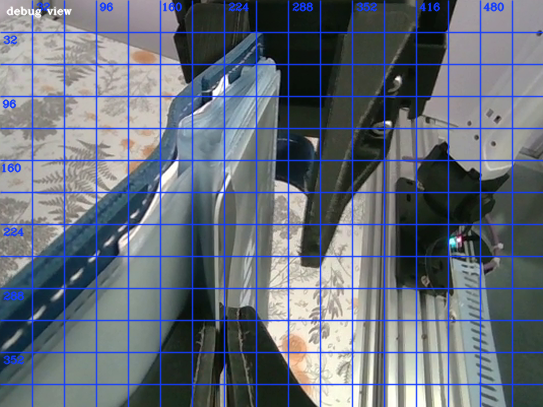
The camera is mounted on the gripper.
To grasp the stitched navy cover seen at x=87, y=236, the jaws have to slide left.
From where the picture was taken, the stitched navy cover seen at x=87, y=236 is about 2 inches away.
